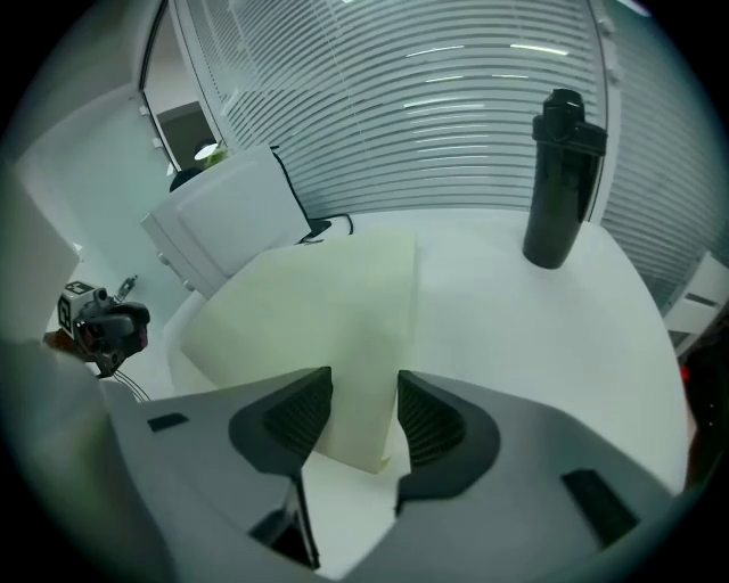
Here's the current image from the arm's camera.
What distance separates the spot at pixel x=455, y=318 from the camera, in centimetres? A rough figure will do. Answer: 18cm
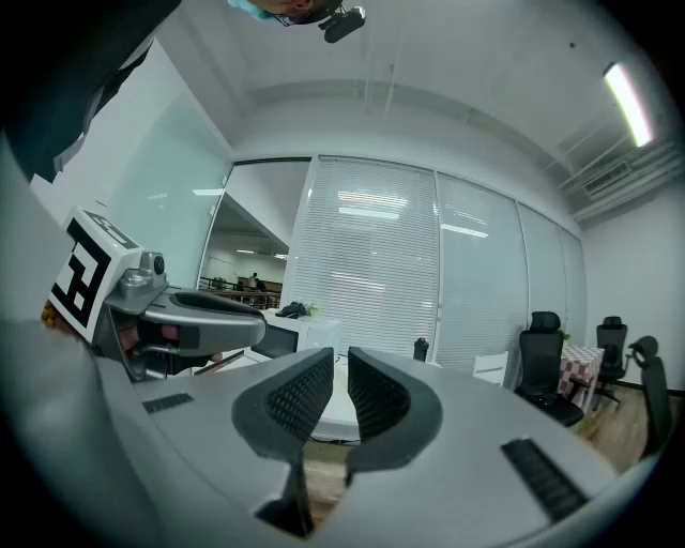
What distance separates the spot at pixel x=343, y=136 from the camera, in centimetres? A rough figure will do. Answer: 133cm
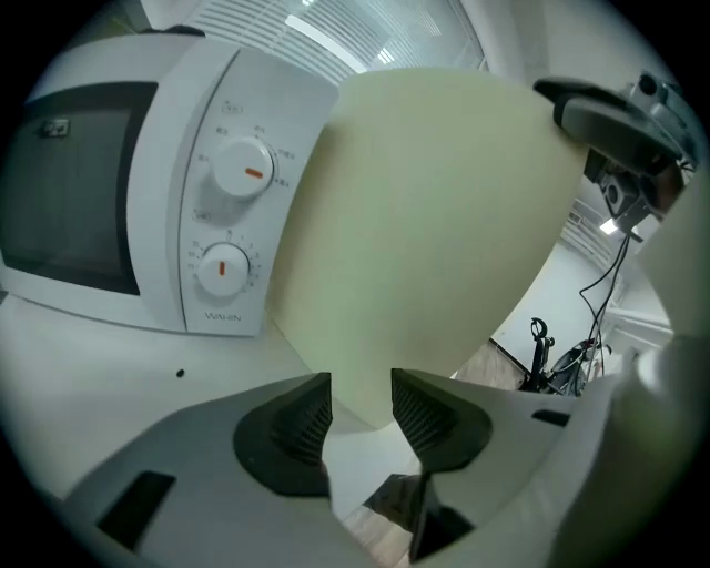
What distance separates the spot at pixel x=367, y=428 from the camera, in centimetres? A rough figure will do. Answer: 15cm
